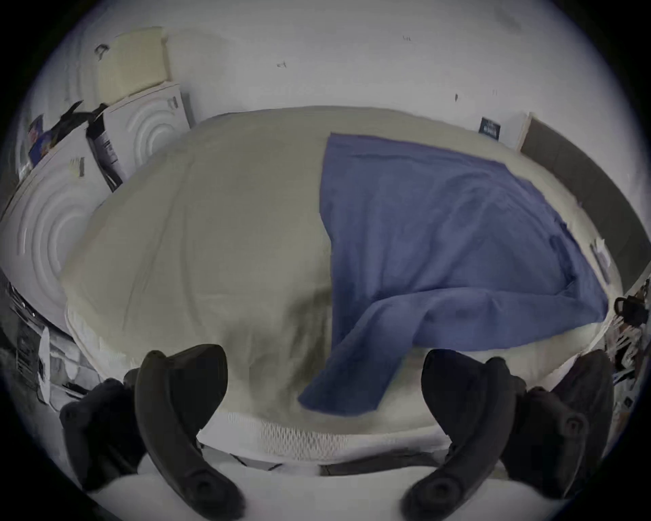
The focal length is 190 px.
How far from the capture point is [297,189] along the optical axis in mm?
228

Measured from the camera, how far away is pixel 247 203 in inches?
8.62

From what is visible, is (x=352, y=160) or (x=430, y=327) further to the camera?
(x=352, y=160)

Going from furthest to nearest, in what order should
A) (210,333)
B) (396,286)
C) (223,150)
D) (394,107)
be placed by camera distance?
1. (394,107)
2. (223,150)
3. (396,286)
4. (210,333)

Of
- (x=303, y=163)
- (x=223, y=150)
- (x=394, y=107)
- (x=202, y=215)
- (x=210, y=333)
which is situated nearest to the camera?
(x=210, y=333)

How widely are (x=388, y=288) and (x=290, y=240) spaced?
0.101 meters

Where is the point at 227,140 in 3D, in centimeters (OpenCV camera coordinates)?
(-26.4, -32.3, 40.4)

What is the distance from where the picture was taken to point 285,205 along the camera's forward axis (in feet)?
0.694

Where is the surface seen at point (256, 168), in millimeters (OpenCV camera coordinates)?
(-111, -150, 274)

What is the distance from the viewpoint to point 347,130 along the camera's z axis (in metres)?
0.367

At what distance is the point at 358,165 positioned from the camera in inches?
10.27

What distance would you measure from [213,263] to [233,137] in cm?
43.9

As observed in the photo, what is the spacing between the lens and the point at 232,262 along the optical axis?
168 millimetres

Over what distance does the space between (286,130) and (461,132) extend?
66.6 centimetres

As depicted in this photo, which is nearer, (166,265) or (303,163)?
(166,265)

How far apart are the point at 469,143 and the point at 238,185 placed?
0.632 m

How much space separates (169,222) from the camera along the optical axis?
0.215 meters

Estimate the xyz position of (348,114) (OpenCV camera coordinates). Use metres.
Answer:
(0.075, -0.485, 0.513)

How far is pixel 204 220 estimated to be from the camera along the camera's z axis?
208 mm

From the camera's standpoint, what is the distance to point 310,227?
18.9 cm

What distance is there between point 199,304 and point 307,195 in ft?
0.543

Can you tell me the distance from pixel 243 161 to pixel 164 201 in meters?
0.162

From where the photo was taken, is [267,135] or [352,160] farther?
[267,135]
